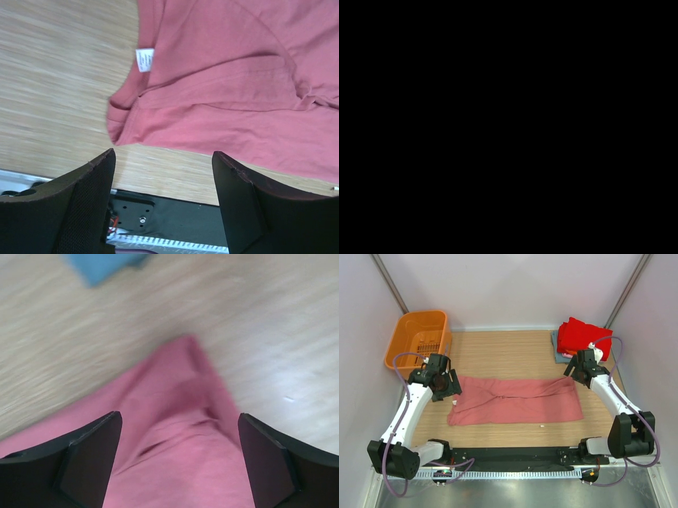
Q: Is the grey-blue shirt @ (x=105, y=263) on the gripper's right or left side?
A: Left
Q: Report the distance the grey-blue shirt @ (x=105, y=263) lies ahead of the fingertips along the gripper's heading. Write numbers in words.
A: Sixteen centimetres
